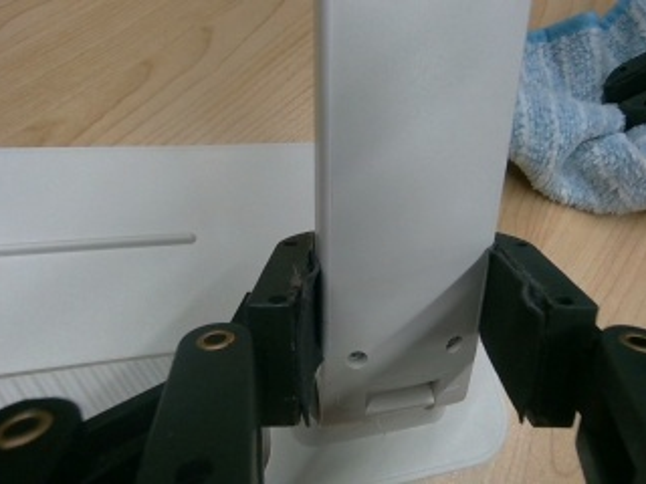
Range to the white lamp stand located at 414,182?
Around 0.081 m.

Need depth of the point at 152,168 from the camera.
0.171 m or so.

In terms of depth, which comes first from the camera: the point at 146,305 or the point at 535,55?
The nearer one is the point at 146,305.

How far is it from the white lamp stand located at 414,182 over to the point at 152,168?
That's roughly 0.123 m.

